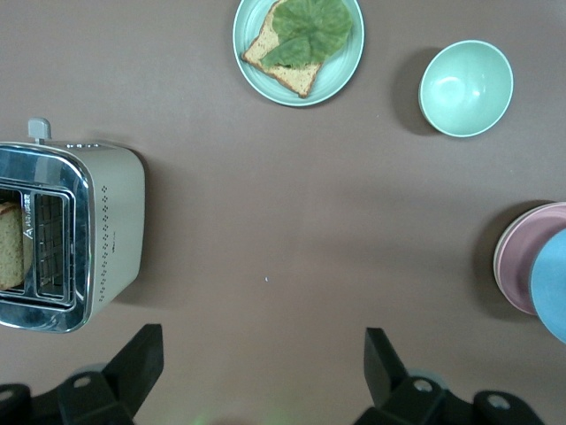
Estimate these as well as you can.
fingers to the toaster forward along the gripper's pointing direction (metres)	0.262
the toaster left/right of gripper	left
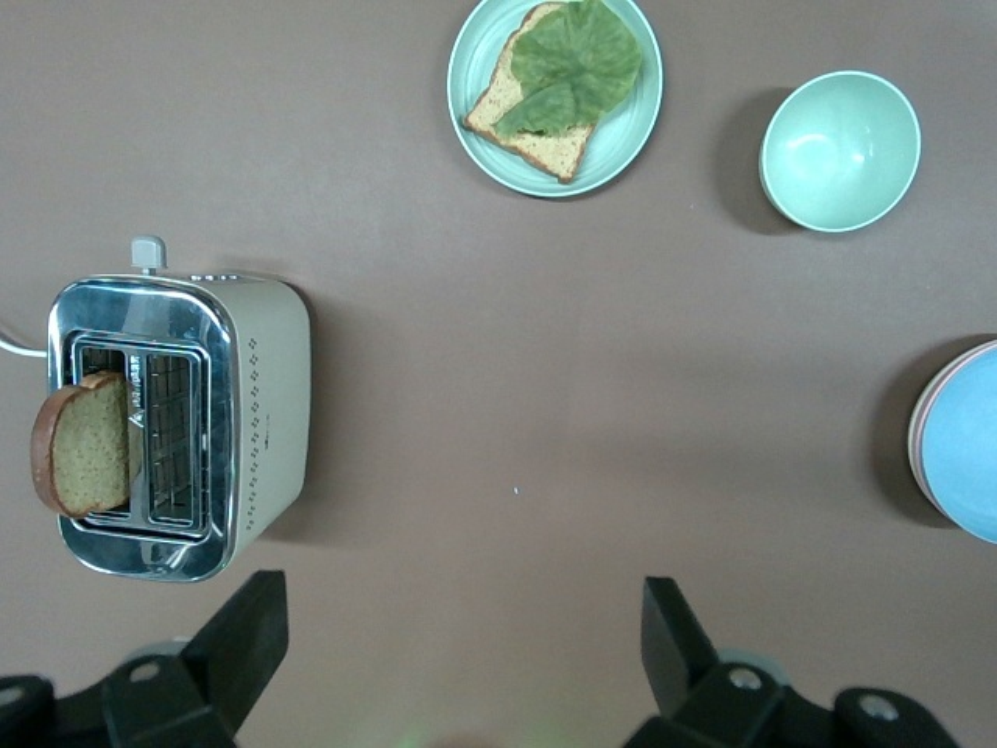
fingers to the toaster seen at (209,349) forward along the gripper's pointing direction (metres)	0.300
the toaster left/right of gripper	left
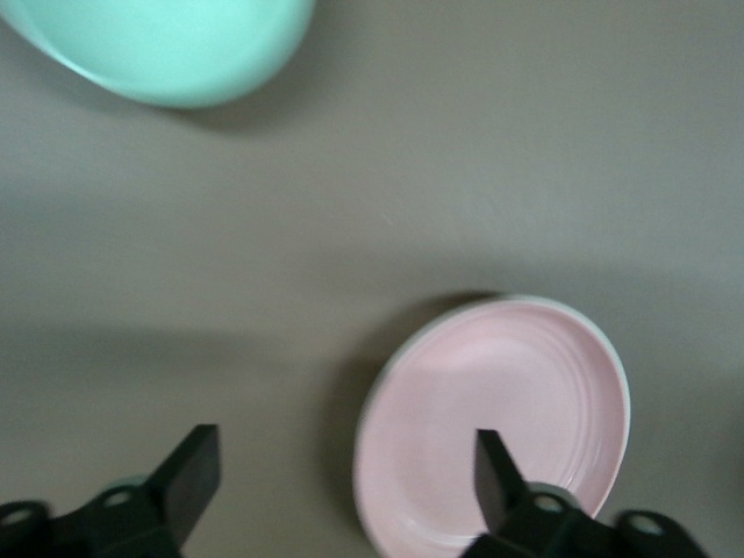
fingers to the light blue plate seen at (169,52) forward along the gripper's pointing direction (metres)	0.083
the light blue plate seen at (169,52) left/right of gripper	left
